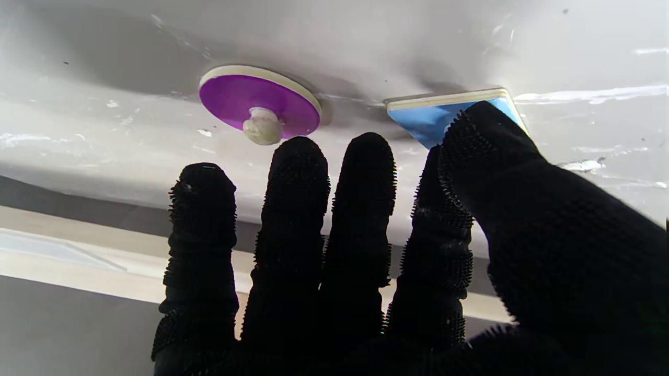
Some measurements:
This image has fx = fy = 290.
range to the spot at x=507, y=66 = 0.070 metres
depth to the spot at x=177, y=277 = 0.104 metres
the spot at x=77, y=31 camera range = 0.078 metres
